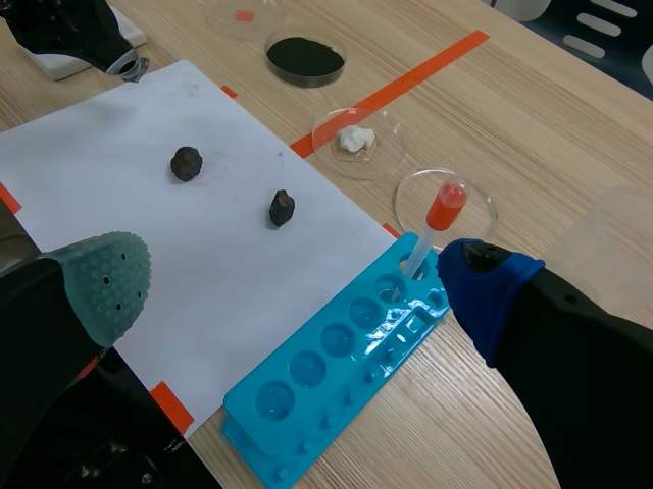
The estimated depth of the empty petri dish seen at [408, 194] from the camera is 36 centimeters.
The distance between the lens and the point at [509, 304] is 9 centimeters.
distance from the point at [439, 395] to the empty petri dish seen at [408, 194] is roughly 17 centimeters
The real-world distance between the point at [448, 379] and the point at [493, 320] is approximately 20 centimeters.
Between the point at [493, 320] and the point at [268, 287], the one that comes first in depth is the point at [493, 320].
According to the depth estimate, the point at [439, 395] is 27 centimeters from the camera.
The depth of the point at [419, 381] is 28 centimeters.
